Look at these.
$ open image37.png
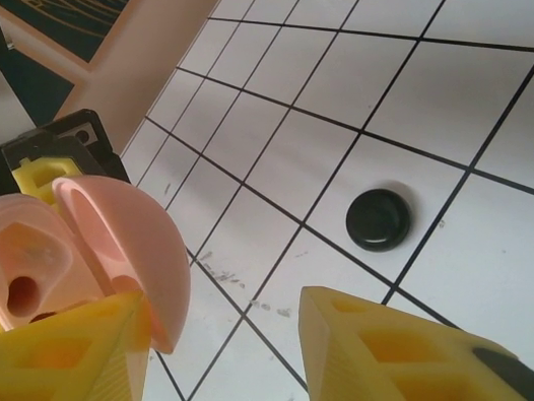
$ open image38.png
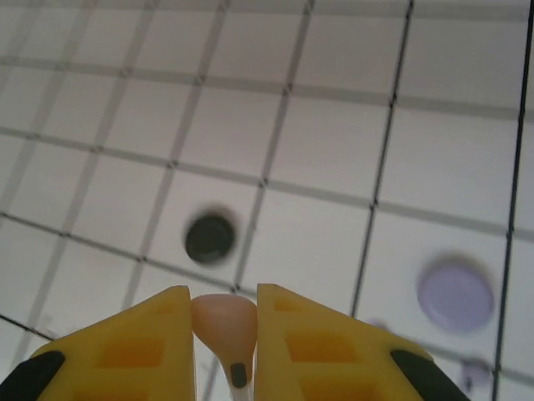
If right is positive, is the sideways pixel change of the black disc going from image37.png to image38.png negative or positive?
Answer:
negative
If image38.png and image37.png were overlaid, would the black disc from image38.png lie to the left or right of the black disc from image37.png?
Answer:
left
